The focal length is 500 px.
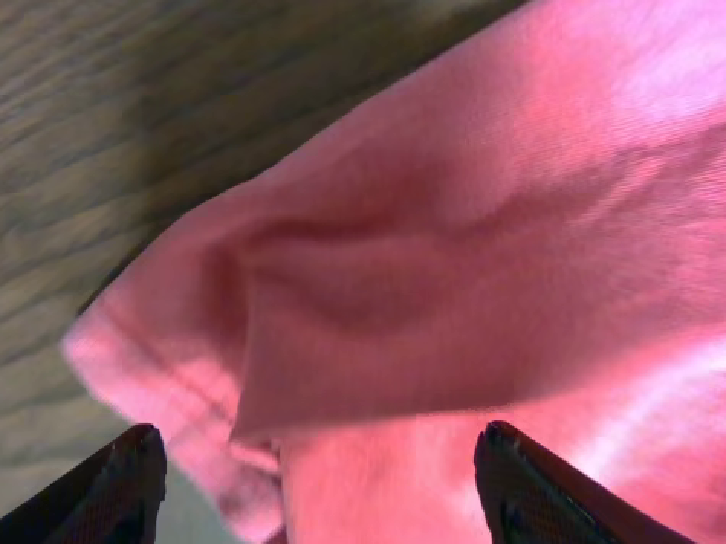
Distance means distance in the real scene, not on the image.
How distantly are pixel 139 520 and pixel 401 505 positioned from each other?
0.065 m

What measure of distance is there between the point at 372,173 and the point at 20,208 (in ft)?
0.324

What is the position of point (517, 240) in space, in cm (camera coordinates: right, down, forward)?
(3.5, -0.7, 11.5)

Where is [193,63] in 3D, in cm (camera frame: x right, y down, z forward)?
(-4.2, -5.2, 12.0)

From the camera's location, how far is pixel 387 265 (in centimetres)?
11.8

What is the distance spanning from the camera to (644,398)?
11.9cm

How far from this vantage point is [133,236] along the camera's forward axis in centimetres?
12.9

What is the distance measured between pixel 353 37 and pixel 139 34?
0.054 meters

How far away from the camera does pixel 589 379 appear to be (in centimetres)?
11.6

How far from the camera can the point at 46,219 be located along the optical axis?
0.427ft

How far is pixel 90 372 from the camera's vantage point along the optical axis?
136 millimetres

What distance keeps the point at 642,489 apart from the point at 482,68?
0.357 feet

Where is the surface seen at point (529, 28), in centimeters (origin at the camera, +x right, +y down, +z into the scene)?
(3.6, -5.3, 11.1)

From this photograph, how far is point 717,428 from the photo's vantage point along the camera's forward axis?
4.80 inches

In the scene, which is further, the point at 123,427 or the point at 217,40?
the point at 123,427

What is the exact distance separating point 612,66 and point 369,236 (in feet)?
0.206

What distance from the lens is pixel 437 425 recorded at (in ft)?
0.391

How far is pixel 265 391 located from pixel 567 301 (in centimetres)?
7.3

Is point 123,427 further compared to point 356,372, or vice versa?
point 123,427

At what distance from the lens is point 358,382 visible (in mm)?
118

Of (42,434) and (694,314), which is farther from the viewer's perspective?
(42,434)
